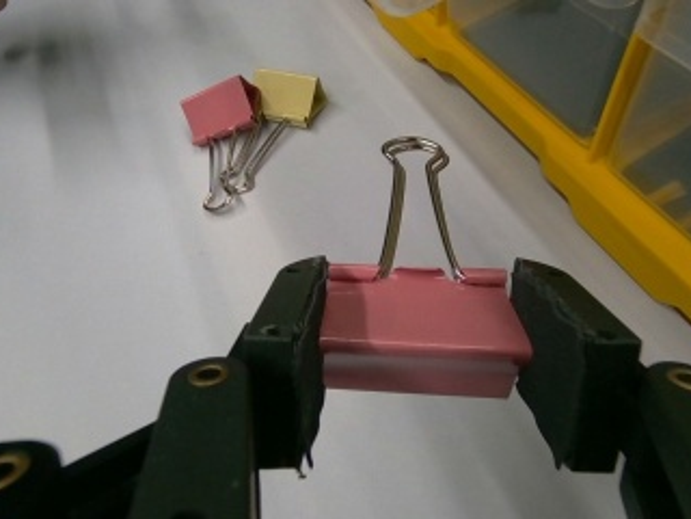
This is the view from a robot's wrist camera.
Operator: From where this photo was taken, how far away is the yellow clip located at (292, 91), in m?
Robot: 0.261m
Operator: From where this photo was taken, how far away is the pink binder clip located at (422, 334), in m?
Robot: 0.079m
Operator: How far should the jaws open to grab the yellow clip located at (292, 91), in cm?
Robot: 2.5cm
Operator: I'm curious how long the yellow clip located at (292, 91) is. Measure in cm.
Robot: 3.6cm
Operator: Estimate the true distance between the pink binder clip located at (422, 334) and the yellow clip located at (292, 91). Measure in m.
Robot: 0.218m
